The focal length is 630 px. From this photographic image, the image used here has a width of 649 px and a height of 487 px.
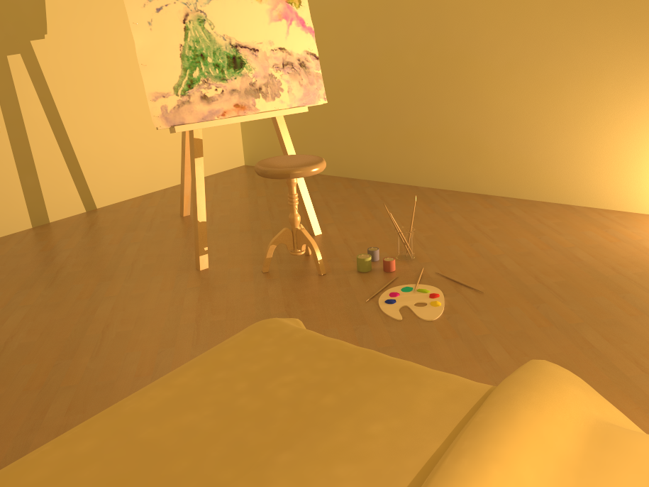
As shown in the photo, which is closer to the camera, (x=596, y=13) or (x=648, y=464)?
(x=648, y=464)

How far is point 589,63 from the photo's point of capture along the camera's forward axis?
365 centimetres

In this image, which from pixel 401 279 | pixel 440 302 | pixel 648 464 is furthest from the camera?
pixel 401 279

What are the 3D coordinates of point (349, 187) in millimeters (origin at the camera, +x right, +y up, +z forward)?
(187, 422, 4711)

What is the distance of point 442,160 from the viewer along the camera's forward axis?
4.43 meters

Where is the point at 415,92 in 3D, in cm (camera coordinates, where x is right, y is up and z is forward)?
(64, 106, 440)

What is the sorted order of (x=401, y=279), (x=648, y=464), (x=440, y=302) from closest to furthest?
1. (x=648, y=464)
2. (x=440, y=302)
3. (x=401, y=279)

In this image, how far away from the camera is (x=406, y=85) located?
4.43 meters

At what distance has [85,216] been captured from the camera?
4.39m

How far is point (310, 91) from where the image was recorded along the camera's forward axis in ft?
11.6

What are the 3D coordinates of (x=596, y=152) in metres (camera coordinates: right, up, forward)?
(1.64, 0.55, 3.77)

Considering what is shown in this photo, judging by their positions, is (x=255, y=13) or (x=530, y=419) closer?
(x=530, y=419)

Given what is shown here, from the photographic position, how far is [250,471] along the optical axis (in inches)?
45.3

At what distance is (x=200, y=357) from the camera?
156 centimetres

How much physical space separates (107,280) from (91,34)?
6.55 feet

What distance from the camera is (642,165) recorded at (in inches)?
143

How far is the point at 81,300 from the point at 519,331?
2.00 m

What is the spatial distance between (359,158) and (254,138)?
3.61 ft

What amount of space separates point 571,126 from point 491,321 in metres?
1.84

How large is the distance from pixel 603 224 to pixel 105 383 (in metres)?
2.78

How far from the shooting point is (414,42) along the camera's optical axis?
429 centimetres

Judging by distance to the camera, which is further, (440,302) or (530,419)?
(440,302)

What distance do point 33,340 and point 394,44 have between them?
302 centimetres
